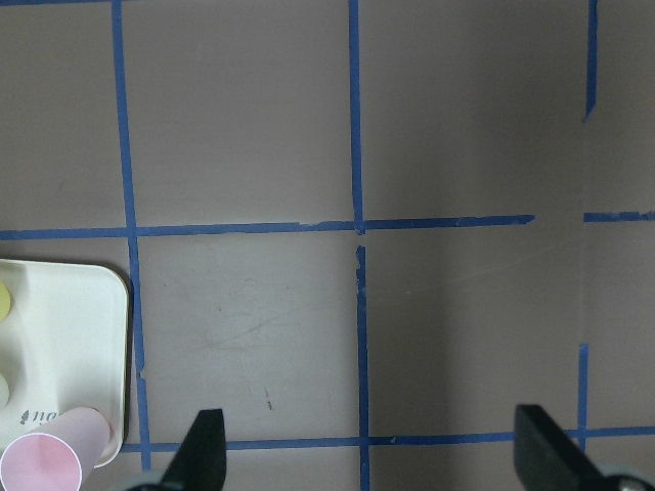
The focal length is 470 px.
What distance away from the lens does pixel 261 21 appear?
48.1 centimetres

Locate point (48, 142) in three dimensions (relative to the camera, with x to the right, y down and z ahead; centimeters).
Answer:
(-29.3, -10.9, 49.2)

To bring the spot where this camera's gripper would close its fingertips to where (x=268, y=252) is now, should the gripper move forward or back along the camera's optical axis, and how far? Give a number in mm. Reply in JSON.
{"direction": "forward", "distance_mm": 344}

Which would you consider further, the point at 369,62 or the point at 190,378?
the point at 190,378

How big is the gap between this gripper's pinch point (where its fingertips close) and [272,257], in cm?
35.6

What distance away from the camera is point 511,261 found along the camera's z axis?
0.507m

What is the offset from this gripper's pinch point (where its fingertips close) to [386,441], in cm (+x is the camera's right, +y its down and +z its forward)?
(5.0, 15.8, 36.6)

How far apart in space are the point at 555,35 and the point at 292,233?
1.111 feet

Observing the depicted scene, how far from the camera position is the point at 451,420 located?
52.4 centimetres

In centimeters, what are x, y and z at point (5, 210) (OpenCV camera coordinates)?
(-34.2, -3.9, 49.8)

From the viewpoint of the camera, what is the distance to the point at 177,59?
48.4 centimetres

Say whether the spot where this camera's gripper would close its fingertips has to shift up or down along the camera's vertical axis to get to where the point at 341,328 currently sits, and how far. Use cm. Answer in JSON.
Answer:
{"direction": "down", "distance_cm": 3.1}

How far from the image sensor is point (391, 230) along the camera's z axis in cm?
50.3

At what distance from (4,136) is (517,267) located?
556 millimetres

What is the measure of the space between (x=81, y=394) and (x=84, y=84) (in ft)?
1.080

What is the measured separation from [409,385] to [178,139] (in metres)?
0.360

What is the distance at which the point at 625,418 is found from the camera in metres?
0.525

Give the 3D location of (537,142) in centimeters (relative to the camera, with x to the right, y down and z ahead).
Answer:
(21.6, -10.9, 49.5)

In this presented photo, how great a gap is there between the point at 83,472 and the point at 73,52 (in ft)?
1.355

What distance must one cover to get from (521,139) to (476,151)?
48 millimetres

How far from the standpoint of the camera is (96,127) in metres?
0.490

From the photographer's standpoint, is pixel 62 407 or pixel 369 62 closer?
pixel 369 62

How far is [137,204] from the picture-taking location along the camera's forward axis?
1.636ft

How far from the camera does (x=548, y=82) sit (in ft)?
1.604
